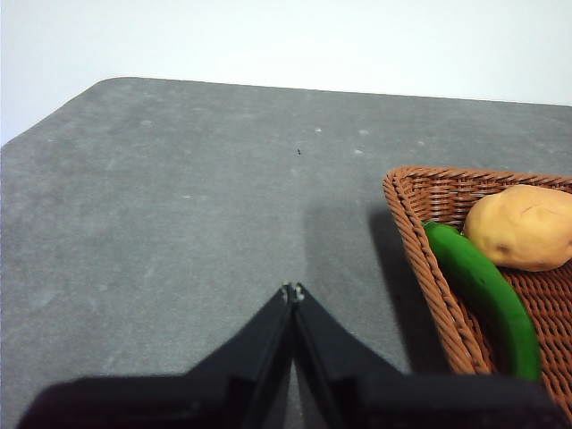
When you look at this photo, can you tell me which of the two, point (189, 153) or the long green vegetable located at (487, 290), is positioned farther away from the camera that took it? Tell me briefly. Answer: My answer is point (189, 153).
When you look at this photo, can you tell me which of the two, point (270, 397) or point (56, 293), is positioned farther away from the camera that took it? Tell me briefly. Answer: My answer is point (56, 293).
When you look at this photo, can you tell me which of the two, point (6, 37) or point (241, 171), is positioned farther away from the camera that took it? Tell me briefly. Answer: My answer is point (6, 37).
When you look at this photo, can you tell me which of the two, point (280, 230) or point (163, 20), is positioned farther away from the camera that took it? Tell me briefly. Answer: My answer is point (163, 20).
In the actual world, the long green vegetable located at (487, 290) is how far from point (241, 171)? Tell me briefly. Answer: 29.1 centimeters
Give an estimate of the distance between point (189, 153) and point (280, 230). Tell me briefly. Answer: roughly 18.9 centimeters
